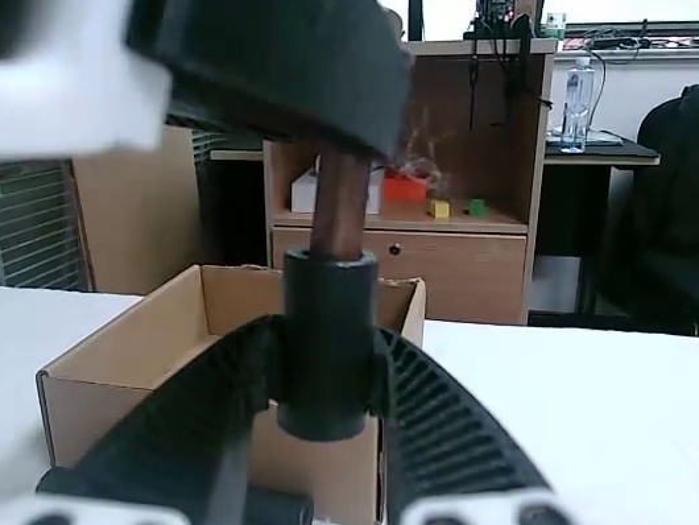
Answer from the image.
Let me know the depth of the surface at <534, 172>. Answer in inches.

56.2 in.

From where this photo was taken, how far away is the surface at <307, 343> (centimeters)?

12.9 cm.

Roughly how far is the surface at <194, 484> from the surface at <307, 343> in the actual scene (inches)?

1.8 in.

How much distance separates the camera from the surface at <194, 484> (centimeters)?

8.7 cm.

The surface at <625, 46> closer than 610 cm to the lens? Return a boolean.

True

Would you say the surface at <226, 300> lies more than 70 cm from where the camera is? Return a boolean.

False

